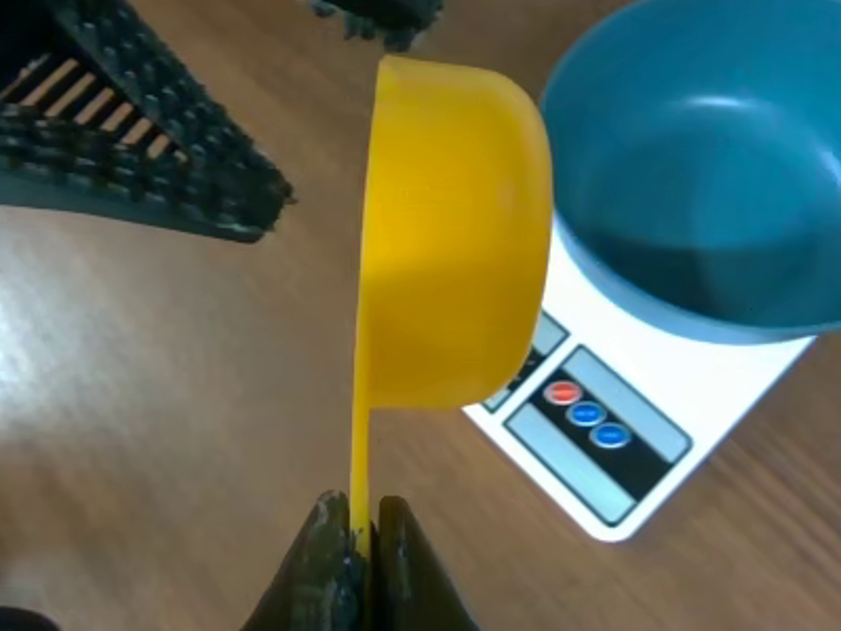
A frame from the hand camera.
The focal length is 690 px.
From the camera's view, to which side is the gripper displaced from the red button at pixel 561,391, left or right? Answer: left
Would a small leftward step of the gripper, as seen by the wrist camera, shrink its side-to-side gap to the red button at pixel 561,391? Answer: no
